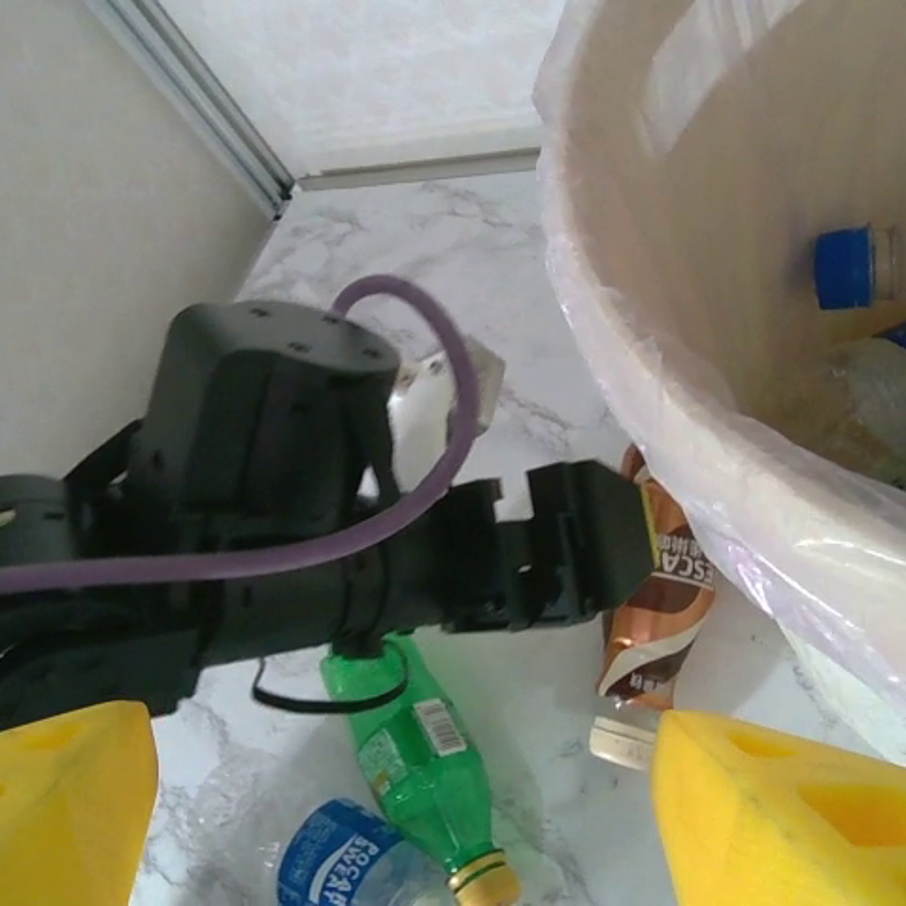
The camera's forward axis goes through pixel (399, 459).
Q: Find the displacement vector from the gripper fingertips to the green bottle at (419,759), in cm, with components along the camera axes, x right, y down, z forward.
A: (0.9, 11.3, 27.4)
